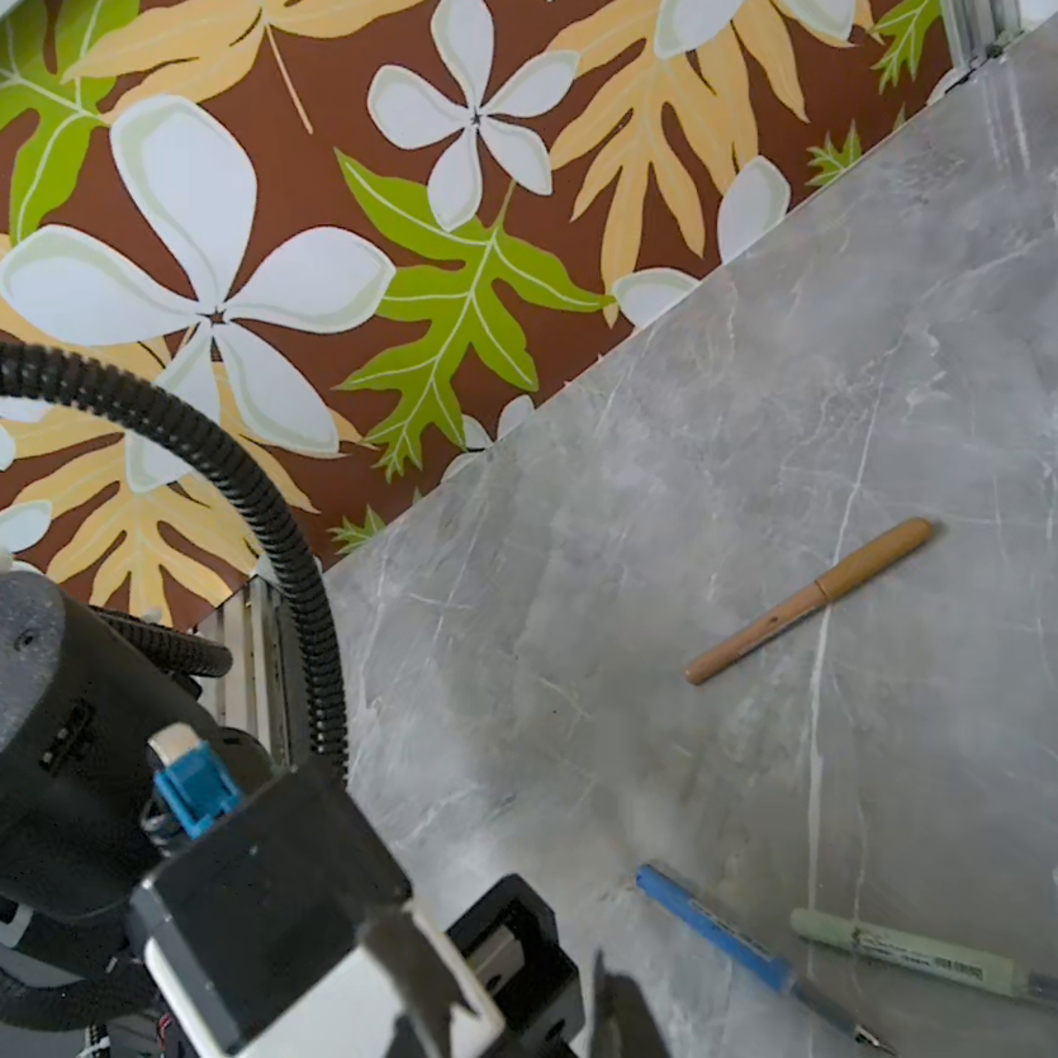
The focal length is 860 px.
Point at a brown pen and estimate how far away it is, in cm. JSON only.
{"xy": [907, 535], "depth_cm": 42.0}
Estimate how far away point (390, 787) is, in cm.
52.3
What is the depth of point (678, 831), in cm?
40.5
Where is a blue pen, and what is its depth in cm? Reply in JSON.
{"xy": [670, 895], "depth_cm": 38.0}
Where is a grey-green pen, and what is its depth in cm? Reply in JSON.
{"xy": [915, 952], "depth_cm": 31.8}
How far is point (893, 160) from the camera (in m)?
0.620
